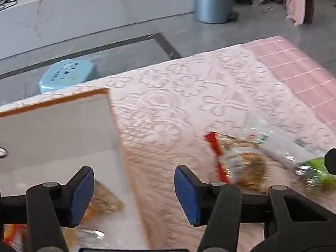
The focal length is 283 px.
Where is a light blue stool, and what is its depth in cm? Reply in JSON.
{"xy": [68, 76], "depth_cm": 108.5}
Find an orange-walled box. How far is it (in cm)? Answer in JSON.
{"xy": [82, 130], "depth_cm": 38.7}
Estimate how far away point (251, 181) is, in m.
0.327
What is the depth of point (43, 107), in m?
0.351
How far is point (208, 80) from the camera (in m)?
0.537
